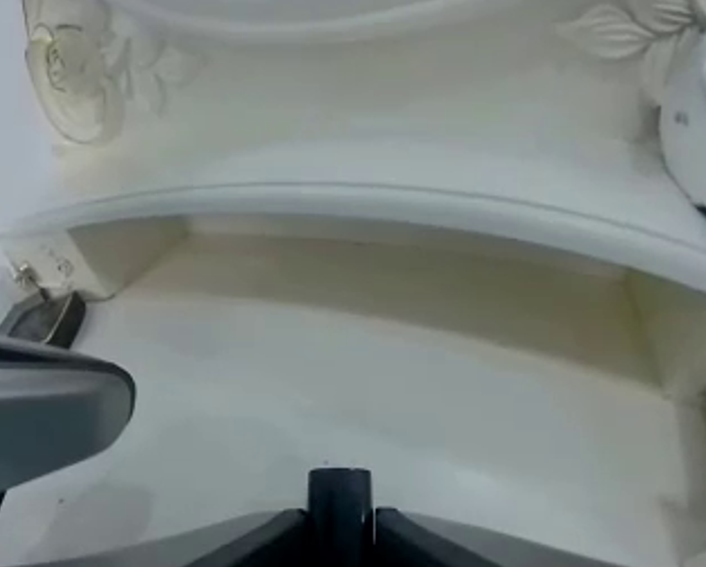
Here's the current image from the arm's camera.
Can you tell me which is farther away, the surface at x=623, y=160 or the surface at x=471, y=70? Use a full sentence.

As for the surface at x=623, y=160 and the surface at x=471, y=70, the farther away is the surface at x=471, y=70.

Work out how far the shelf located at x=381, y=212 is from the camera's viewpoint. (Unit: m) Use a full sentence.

Looking through the camera, the shelf located at x=381, y=212 is about 0.120 m away.

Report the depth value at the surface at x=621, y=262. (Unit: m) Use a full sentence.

Seen from the camera, the surface at x=621, y=262 lies at a depth of 0.091 m.

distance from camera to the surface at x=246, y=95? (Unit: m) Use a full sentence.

The surface at x=246, y=95 lies at roughly 0.223 m from the camera.

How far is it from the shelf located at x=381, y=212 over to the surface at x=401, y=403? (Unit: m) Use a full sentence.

In the real scene, the shelf located at x=381, y=212 and the surface at x=401, y=403 are separated by 0.086 m, point to point.

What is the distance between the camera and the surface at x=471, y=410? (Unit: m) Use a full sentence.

From the viewpoint of this photo, the surface at x=471, y=410 is 0.143 m away.

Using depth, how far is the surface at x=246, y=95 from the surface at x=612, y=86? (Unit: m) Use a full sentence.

The vector from the surface at x=246, y=95 to the surface at x=612, y=86 has a length of 0.223 m.

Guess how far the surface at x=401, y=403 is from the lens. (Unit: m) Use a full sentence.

The distance from the camera to the surface at x=401, y=403 comes out to 0.150 m.

